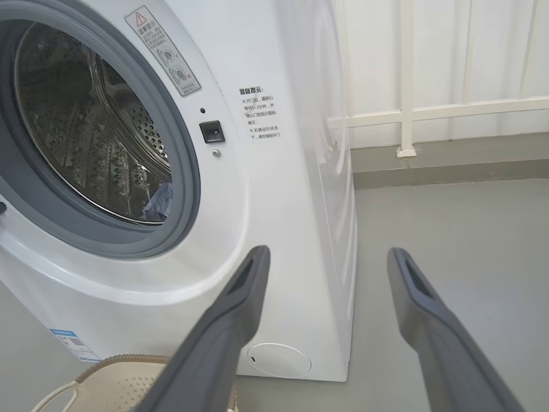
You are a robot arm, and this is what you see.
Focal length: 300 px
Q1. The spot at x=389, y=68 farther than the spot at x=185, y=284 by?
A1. It's 17.6 inches farther away.

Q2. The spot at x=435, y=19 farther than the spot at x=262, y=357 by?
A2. It's 12.0 inches farther away.

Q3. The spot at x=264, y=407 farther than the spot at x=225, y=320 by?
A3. It's 17.3 inches farther away.

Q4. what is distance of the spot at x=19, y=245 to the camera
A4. It's 20.2 inches away.

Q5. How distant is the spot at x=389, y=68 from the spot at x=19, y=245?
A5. Roughly 39.6 inches.

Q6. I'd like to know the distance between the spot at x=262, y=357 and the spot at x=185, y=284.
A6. Estimated: 7.2 inches.

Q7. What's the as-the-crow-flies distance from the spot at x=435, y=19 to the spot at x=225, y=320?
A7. About 41.8 inches.

